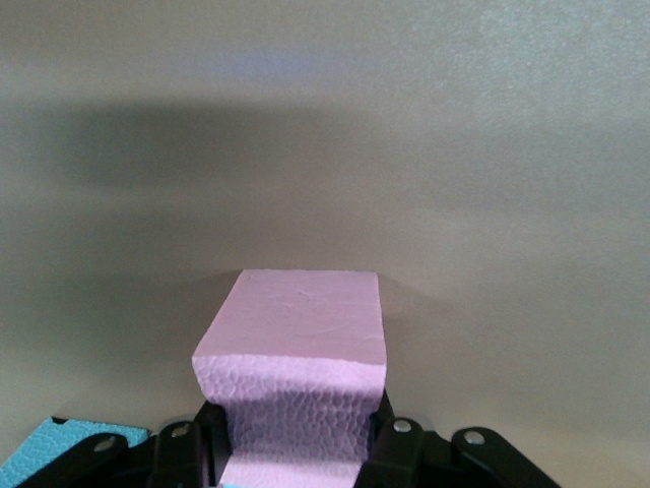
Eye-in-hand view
As the crow flies, the point at x=136, y=167 to the pink block located at x=295, y=371 is 11.0 cm.
Of the point at x=219, y=245 and the pink block located at x=295, y=371, the one sitting further away is the point at x=219, y=245.
As the crow flies, the point at x=290, y=395 to the point at x=10, y=305 is 16.7 cm.
Checking the point at x=136, y=167 against the point at x=10, y=305, the farther from the camera turns out to be the point at x=10, y=305.
Taking depth into account, the point at x=312, y=95 and the point at x=379, y=167 are 3.7 cm apart.
Checking the point at x=312, y=95 against the point at x=255, y=243, the one with less depth is the point at x=312, y=95.
